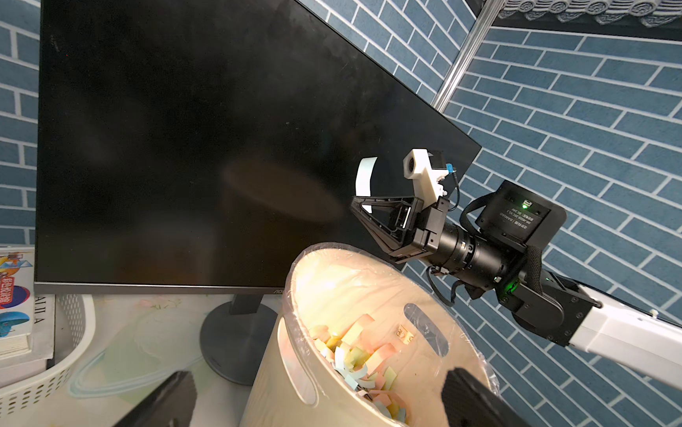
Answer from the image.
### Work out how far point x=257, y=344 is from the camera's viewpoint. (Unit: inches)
20.6 in

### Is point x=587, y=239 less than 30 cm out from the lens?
nope

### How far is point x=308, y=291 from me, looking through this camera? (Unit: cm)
38.8 cm

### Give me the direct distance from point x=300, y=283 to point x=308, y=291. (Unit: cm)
3.9 cm

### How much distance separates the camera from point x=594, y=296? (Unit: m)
0.313 m

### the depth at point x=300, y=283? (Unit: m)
0.355 m

